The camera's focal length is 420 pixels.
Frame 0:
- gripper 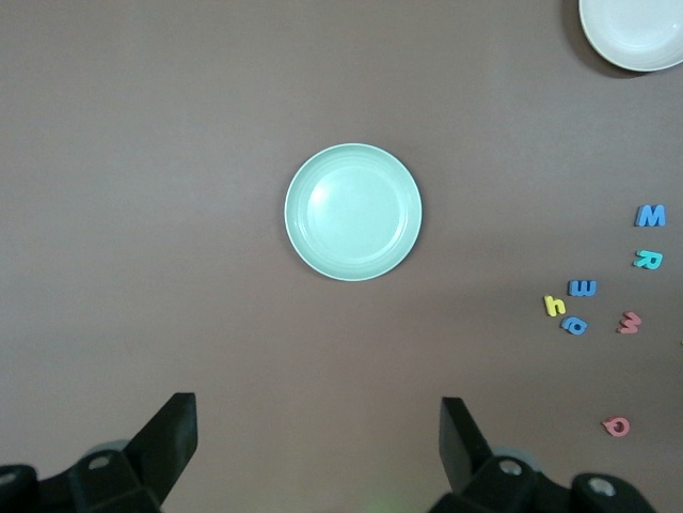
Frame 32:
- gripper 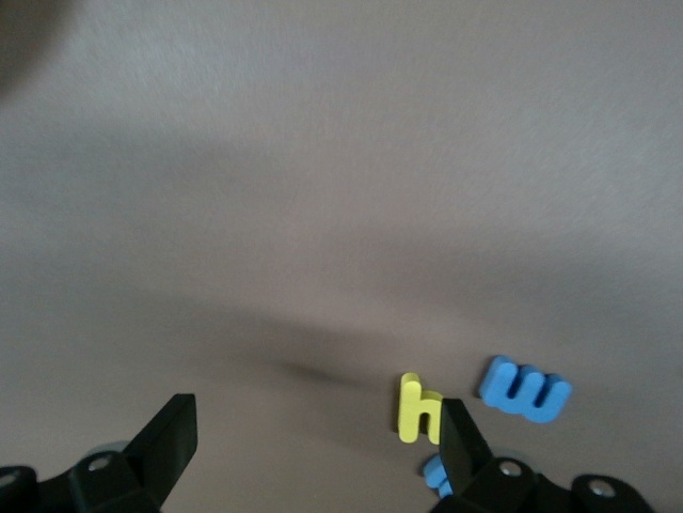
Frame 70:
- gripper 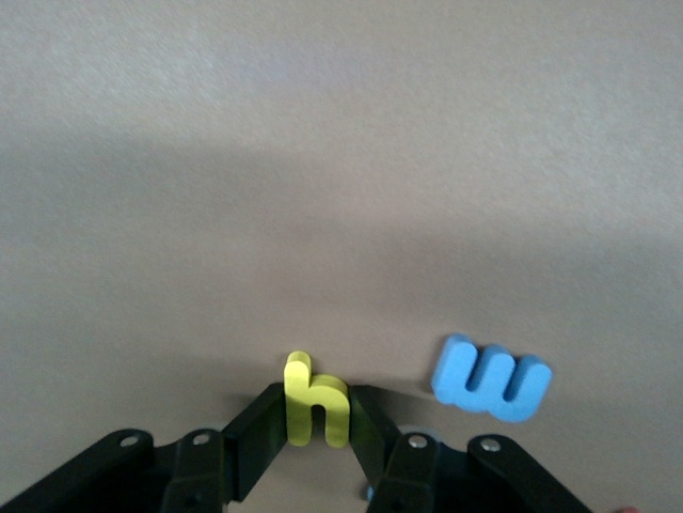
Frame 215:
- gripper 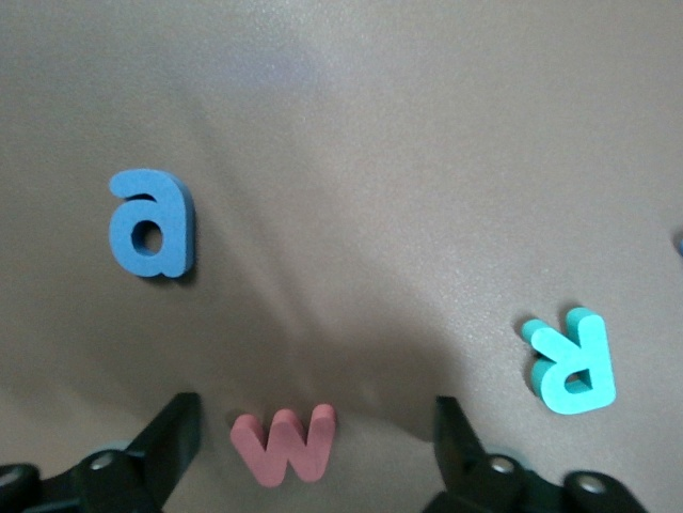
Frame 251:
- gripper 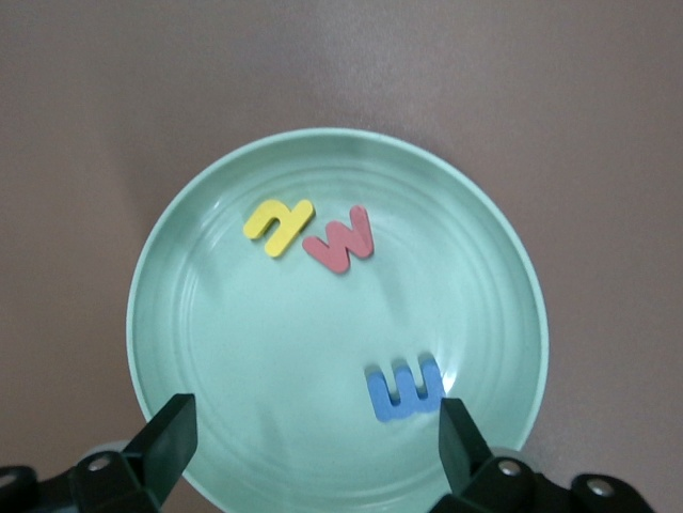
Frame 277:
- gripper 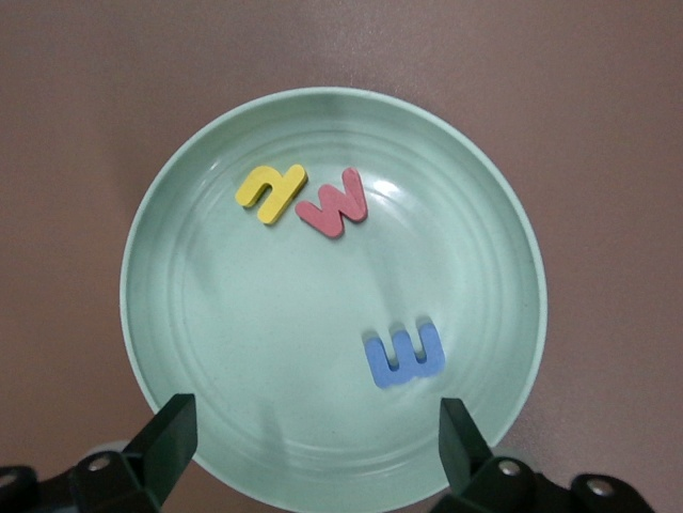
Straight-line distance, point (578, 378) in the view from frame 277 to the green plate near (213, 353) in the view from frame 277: 19 cm.
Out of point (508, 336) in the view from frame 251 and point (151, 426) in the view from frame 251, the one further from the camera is point (508, 336) in the view from frame 251.
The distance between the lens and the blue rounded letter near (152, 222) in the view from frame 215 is 13 cm.
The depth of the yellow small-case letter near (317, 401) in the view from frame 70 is 14 cm.
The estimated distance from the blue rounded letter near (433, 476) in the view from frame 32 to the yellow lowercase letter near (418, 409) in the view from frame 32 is 4 cm.
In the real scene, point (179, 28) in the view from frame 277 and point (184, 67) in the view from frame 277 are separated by 2 cm, point to point.
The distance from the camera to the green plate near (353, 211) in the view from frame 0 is 62 cm.
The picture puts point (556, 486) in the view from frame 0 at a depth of 11 cm.
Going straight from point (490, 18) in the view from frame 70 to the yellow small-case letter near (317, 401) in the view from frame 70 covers 14 cm.
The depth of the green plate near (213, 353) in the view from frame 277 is 22 cm.
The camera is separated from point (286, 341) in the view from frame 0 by 66 cm.
